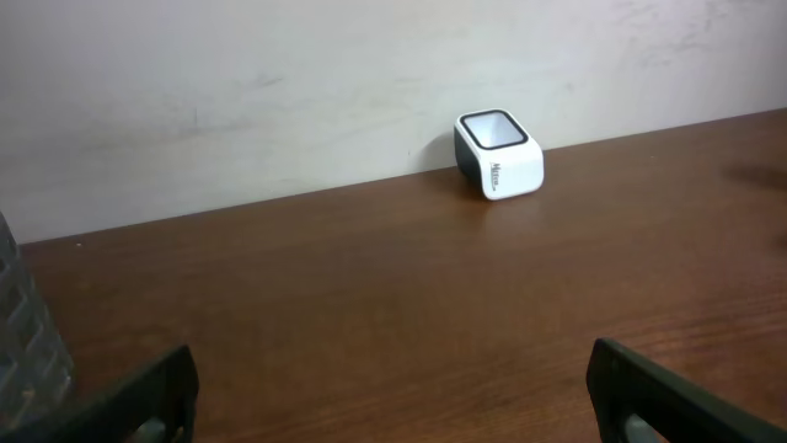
Depth-wise, along the approach, the grey basket at (37, 363) lies in front of the fingers by 115 mm.
In the wrist view, the vertical jog that puts the tool tip in line with the grey basket at (37, 363) is 118 mm down.
The TCP must translate sideways to align with the grey basket at (37, 363), by 225 mm left.
